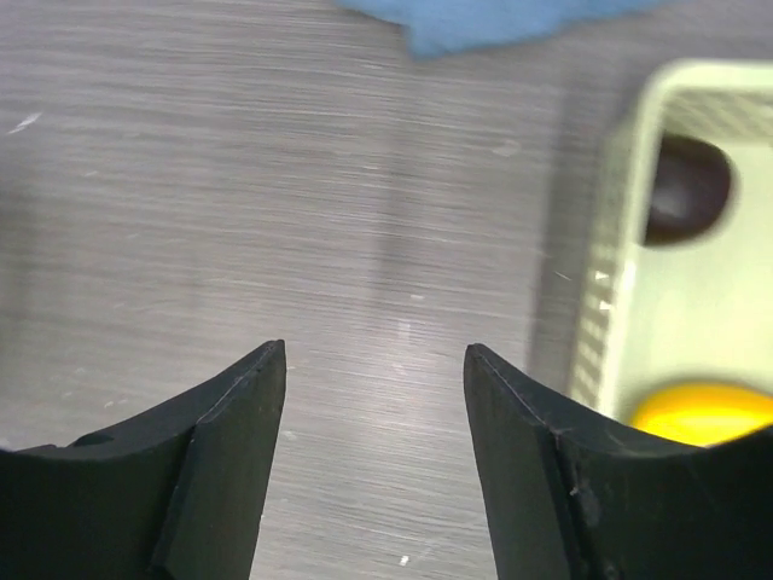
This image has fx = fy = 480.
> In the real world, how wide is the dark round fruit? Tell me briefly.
The dark round fruit has a width of 3.8 centimetres.
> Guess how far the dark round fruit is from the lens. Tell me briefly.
The camera sees the dark round fruit at a depth of 23.9 centimetres.
